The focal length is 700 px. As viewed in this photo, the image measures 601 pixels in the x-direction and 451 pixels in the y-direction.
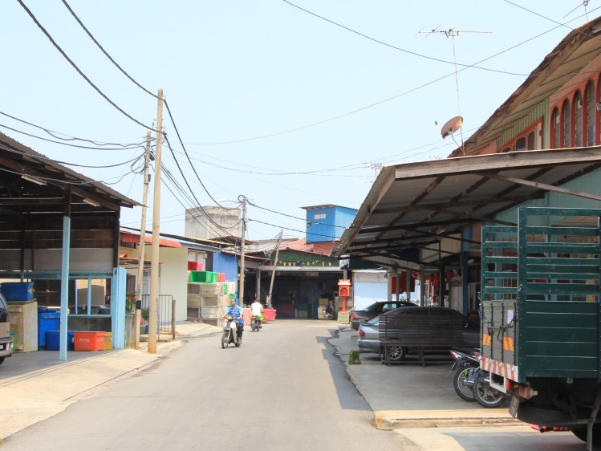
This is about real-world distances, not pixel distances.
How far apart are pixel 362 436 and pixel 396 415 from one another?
1.37 meters

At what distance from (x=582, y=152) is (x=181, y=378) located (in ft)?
33.2

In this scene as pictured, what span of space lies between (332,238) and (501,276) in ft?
173

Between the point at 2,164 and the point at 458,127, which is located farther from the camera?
the point at 458,127

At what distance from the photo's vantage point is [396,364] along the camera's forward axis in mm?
18826

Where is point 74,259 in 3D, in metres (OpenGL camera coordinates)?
(-6.87, -1.05, -21.86)

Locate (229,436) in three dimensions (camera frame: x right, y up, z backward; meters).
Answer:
(-0.96, -2.86, -9.50)

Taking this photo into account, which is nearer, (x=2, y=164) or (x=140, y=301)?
(x=2, y=164)

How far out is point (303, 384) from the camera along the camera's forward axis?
15.2 metres

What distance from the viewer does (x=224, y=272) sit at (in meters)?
49.1

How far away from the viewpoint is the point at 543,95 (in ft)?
56.9

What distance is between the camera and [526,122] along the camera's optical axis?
20.1 m

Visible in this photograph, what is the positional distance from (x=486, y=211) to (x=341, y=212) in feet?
144

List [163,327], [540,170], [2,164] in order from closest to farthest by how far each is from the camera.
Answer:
1. [540,170]
2. [2,164]
3. [163,327]

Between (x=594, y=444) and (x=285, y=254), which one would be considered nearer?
(x=594, y=444)

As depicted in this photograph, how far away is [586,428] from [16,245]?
18.4m

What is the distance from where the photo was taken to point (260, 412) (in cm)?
1152

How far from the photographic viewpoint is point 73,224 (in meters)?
21.8

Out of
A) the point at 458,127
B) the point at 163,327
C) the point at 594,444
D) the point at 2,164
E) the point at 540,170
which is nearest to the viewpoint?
the point at 594,444

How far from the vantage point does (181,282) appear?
3942 centimetres

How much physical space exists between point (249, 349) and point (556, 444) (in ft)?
52.5

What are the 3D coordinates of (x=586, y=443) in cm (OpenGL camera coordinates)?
(370, -282, -876)

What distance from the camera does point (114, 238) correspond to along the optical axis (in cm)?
2169
